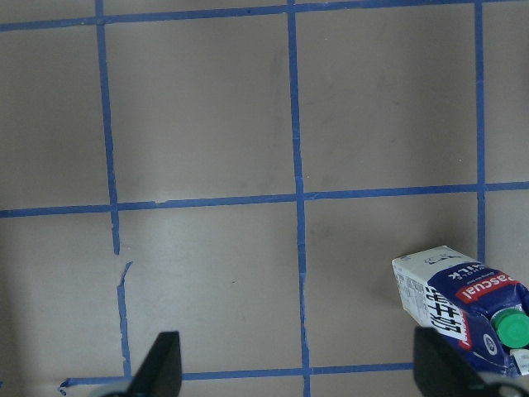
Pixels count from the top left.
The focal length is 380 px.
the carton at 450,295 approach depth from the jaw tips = 0.20 metres
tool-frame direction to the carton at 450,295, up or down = down
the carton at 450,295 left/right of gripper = right
